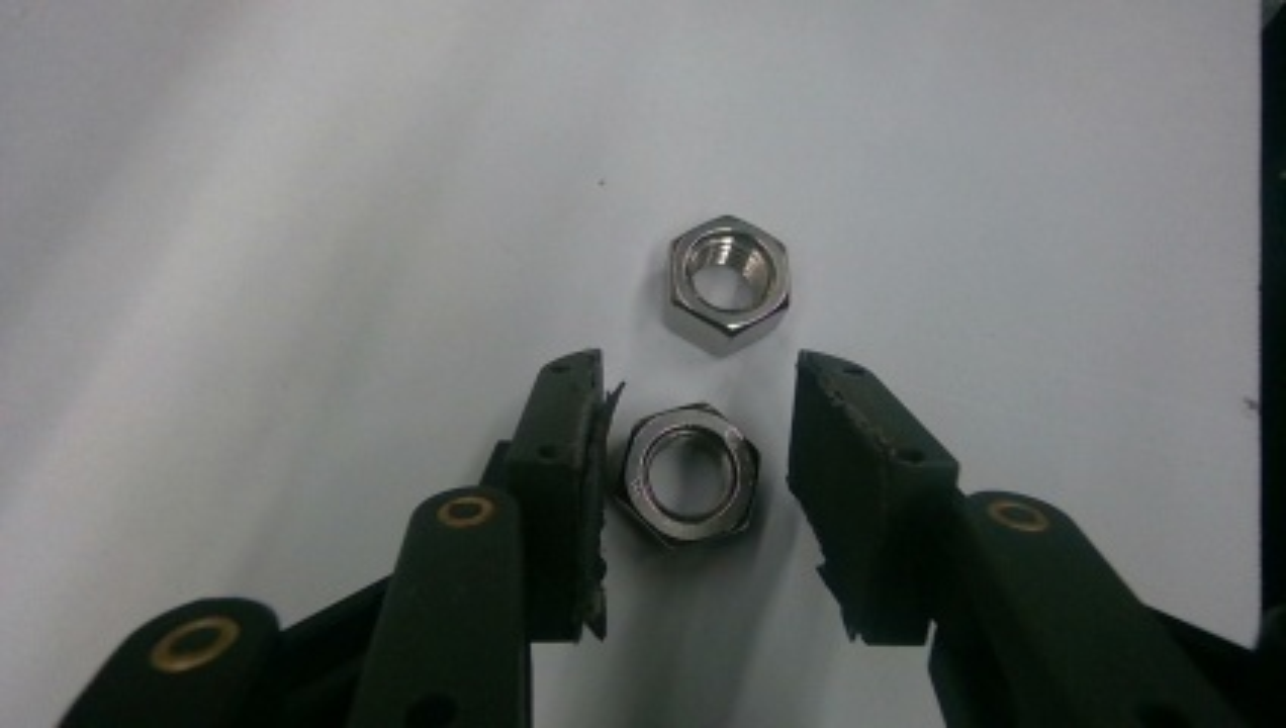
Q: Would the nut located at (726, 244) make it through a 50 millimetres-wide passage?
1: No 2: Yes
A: 2
